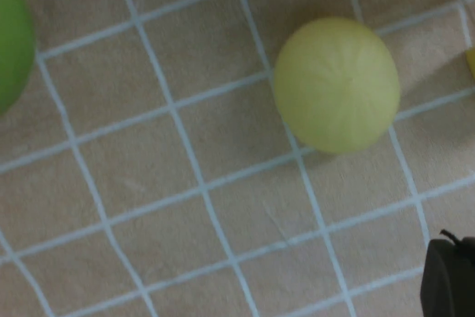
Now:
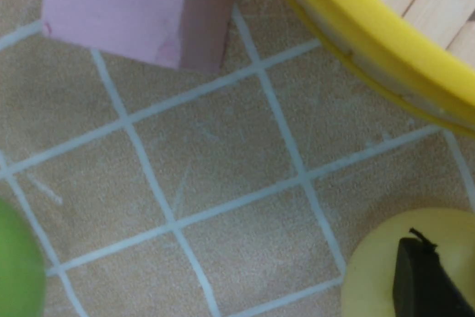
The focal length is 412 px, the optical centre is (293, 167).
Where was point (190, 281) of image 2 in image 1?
[148, 71]
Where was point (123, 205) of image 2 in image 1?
[94, 7]
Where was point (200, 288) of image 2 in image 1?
[156, 77]
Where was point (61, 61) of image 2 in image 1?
out of view
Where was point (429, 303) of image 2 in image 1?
on the gripper
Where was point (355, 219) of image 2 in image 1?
[275, 23]
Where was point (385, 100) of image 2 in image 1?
out of view
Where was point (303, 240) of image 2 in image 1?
[236, 40]
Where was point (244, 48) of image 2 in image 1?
out of view
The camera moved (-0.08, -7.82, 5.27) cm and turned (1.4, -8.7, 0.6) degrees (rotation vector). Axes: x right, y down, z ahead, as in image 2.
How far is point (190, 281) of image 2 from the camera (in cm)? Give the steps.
In image 1: (148, 71)
Lens distortion: small
Corrected for the turn = (148, 71) rotated by (-1.4, 8.7, -0.6) degrees = (215, 86)
Shift in y = 86 - 281 = -195 px
Pixels from centre = 86 - 167 = -81 px
Depth = (focal length * move down - pixels from centre * move ahead) / shift = (412 * (-7.82) - (-81) * 5.27) / (-195) = (-3221.84 - (-426.87)) / (-195) = -2794.97 / (-195) = 14.3 cm
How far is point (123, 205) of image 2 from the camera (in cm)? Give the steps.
In image 1: (94, 7)
Lens distortion: small
Corrected for the turn = (94, 7) rotated by (-1.4, 8.7, -0.6) degrees = (166, 29)
Shift in y = 29 - 205 = -176 px
Pixels from centre = 29 - 167 = -138 px
Depth = (focal length * move down - pixels from centre * move ahead) / shift = (412 * (-7.82) - (-138) * 5.27) / (-176) = (-3221.84 - (-727.26)) / (-176) = -2494.58 / (-176) = 14.2 cm
